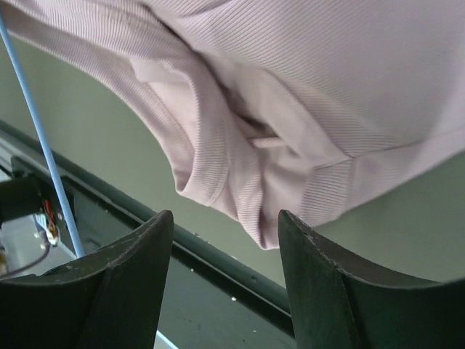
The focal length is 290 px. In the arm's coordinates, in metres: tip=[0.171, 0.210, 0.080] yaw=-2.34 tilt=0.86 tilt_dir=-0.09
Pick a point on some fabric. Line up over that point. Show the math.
Fabric: pixel (304, 107)
Where the gripper would land: (285, 185)
Gap right in the image ≈ 0.020 m
Gap up in the image ≈ 0.056 m
Image right, in the arm's axes = (cos(yaw), sin(yaw)) = (cos(-2.34), sin(-2.34)) = (-0.696, -0.718)
Image up, in the arm's axes = (-sin(yaw), cos(yaw)) = (0.718, -0.696)
Move = gap right × image right + gap up × image up = 0.020 × (-0.696, -0.718) + 0.056 × (0.718, -0.696) = (0.026, -0.053) m
Goal = tip + move = (0.171, 0.210) + (0.026, -0.053) = (0.197, 0.157) m
Distance to move = √(0.026² + (-0.053)²) = 0.059 m
Lined up to begin with (within 0.02 m)? 0.059 ≥ 0.02, so no
